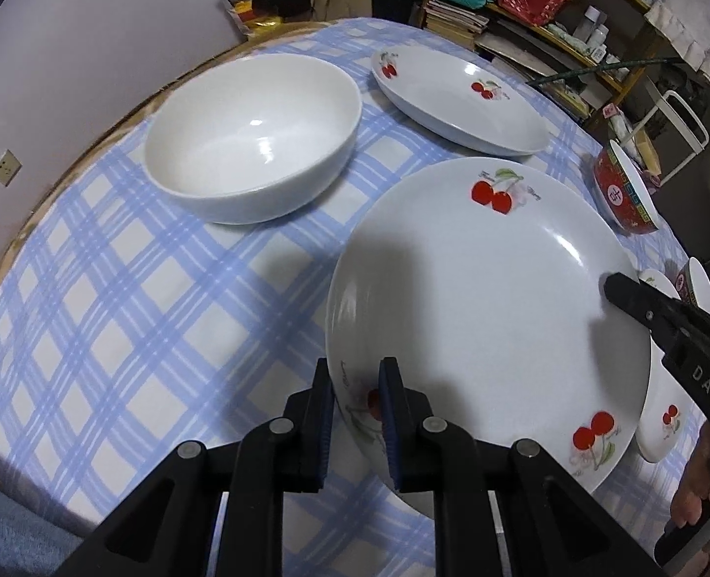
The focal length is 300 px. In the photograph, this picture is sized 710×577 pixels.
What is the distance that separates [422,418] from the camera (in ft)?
0.271

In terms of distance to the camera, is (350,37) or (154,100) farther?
(350,37)

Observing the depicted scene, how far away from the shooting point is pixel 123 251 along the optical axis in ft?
0.549

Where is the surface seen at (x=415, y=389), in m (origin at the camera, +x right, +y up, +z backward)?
(0.027, -0.045, -0.131)

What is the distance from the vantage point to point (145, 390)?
142mm

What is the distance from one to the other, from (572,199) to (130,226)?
0.976ft

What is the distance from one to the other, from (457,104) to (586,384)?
10.91 inches

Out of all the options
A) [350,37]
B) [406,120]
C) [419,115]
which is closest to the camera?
[419,115]

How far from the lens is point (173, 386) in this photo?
14.6cm

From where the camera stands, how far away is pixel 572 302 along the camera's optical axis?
150 mm

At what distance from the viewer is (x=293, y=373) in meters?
0.161

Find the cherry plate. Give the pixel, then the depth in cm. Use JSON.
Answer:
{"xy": [486, 289], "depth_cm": 15.2}

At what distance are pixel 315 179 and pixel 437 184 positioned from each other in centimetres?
6.2

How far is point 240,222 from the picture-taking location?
157mm

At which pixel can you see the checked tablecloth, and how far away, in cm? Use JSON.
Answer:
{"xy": [140, 289], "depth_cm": 16.1}

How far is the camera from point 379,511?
13.6cm

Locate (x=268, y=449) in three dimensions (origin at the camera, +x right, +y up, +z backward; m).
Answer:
(-0.022, -0.041, -0.067)

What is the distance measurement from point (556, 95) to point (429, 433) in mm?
1089

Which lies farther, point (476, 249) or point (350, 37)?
point (350, 37)
